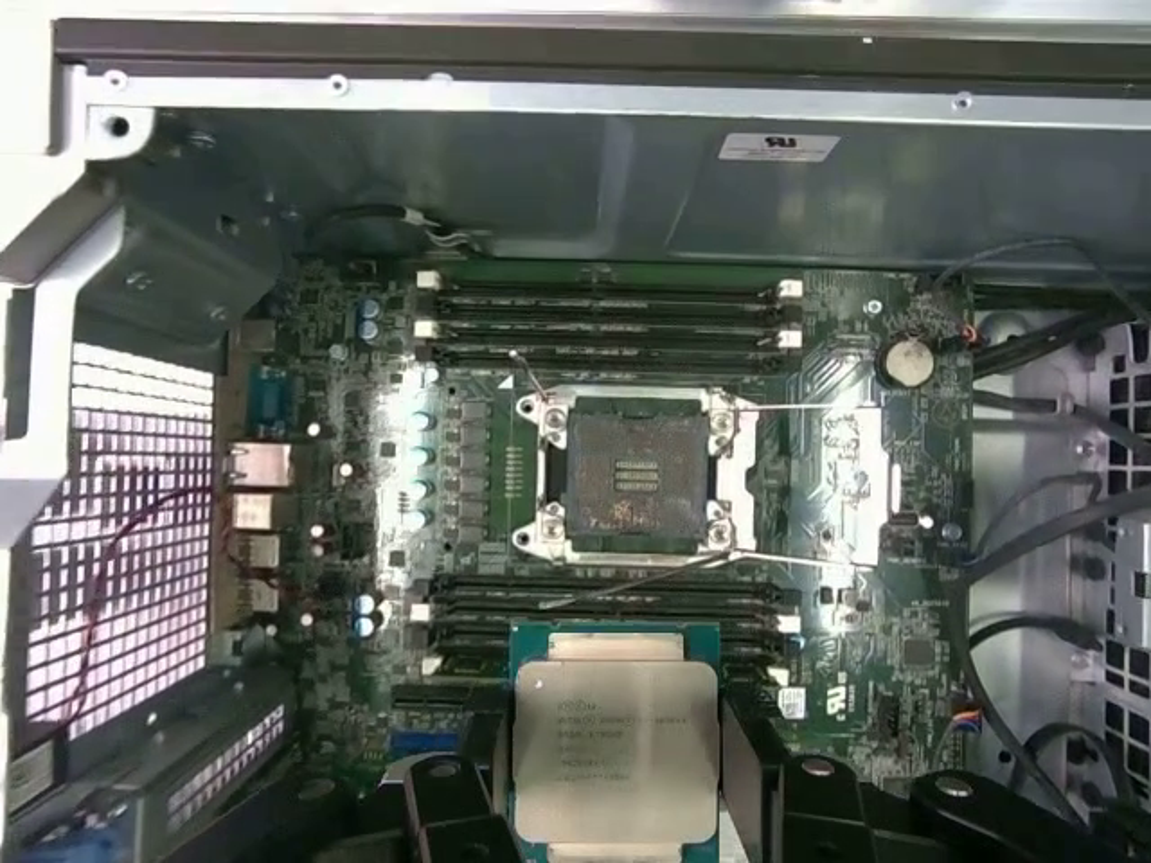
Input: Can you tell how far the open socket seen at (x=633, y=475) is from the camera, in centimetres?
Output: 30.1 centimetres
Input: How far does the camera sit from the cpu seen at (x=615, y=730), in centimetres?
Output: 14.4 centimetres
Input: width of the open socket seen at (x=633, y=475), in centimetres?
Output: 8.7 centimetres
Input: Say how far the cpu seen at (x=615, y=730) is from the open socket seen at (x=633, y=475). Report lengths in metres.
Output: 0.164 metres
